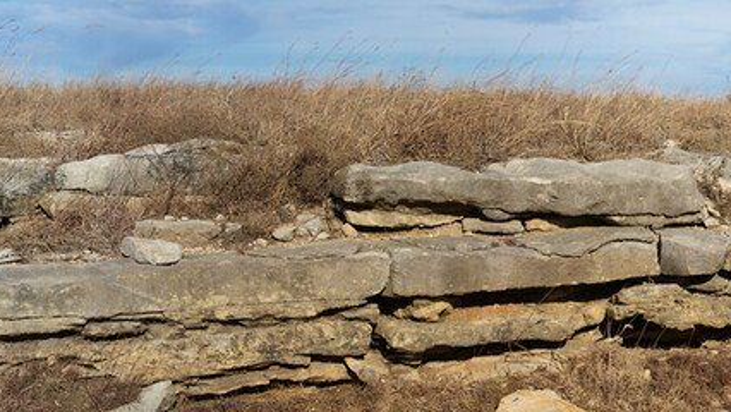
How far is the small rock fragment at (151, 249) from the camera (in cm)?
457.0
